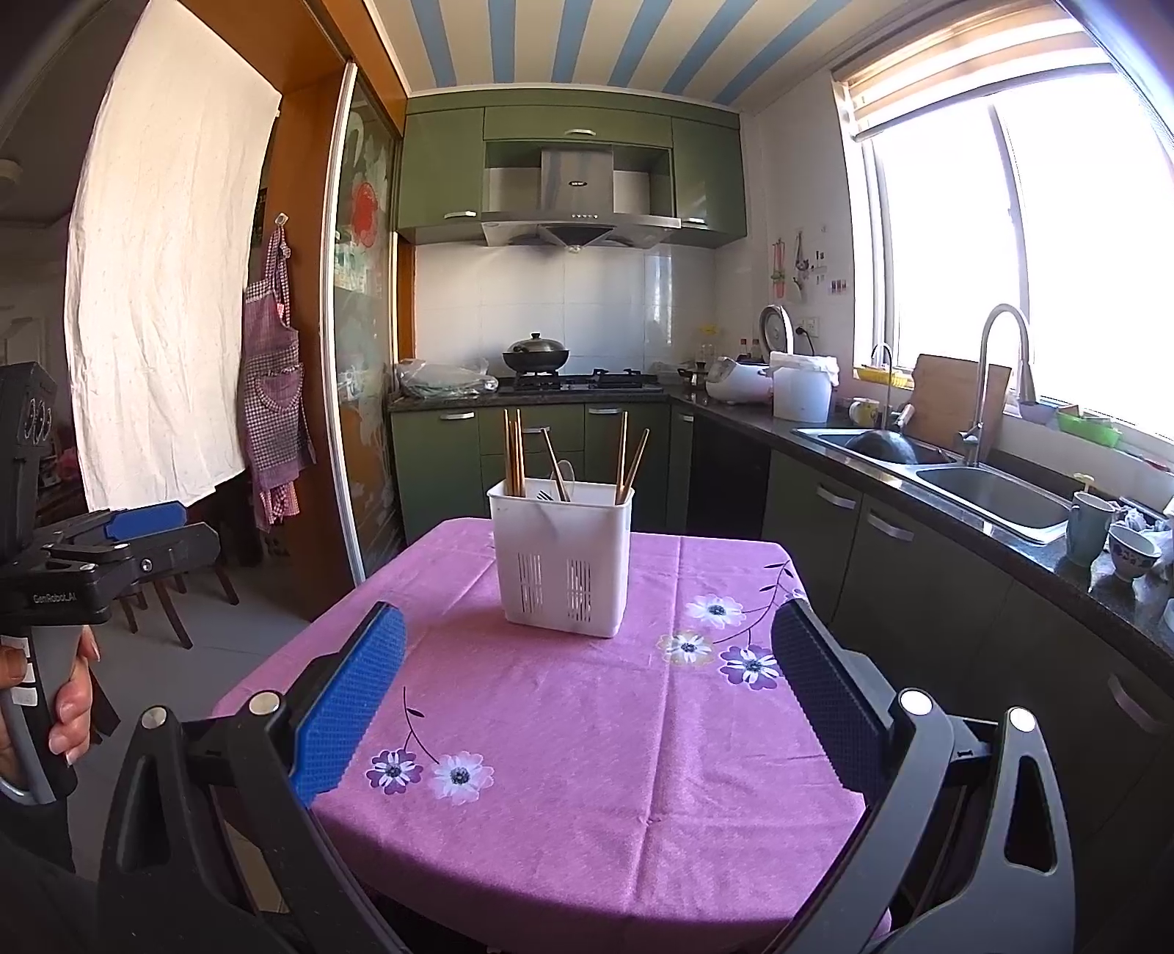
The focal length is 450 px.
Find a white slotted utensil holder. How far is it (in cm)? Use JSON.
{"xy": [561, 562], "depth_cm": 45.6}
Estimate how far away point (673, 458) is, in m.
2.055
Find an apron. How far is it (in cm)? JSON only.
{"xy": [275, 397], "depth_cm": 120.6}
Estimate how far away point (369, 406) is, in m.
1.704
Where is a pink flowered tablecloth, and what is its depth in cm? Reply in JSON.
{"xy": [587, 734], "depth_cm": 34.4}
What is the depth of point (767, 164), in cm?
175.3
